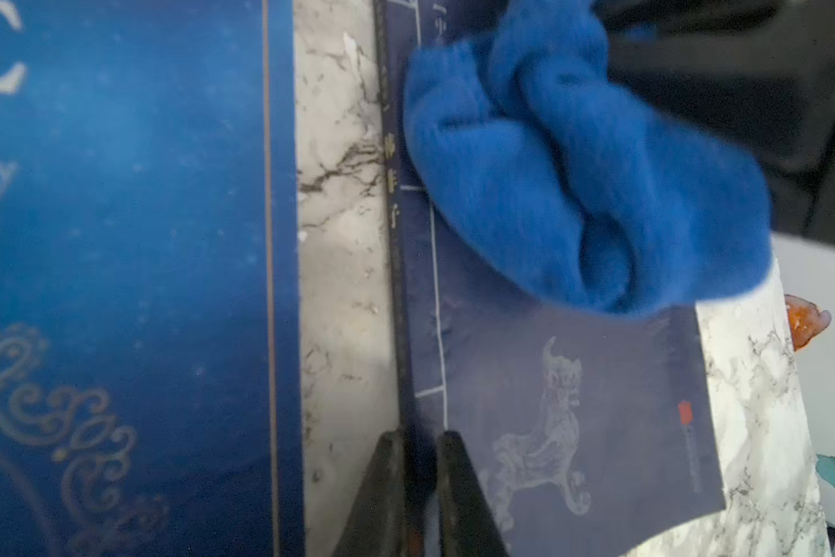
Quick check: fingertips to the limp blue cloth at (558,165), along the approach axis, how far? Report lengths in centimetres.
3.6cm
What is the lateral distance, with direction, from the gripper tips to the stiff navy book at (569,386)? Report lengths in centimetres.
Right: 5.4cm
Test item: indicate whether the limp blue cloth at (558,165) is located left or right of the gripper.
Right
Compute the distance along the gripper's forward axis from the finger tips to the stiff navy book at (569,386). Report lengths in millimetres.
30mm
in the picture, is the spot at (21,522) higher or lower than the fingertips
Lower
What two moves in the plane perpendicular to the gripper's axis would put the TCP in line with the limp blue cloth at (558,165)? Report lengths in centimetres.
Right: 4.0cm, up: 5.6cm
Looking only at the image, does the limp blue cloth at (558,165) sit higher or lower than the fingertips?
Higher
